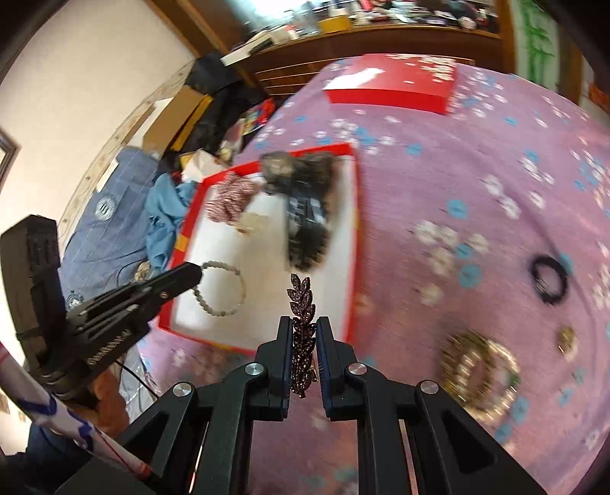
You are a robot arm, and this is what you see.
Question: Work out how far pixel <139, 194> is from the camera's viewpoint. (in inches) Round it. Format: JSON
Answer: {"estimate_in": 39}

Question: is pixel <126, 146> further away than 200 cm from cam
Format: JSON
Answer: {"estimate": false}

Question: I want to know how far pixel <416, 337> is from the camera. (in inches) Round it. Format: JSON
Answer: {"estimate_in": 7}

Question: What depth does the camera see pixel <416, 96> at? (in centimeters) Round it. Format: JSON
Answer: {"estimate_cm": 27}

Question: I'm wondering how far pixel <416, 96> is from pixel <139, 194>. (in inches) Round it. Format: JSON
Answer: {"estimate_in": 50}

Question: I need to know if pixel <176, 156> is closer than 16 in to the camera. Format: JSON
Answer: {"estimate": false}

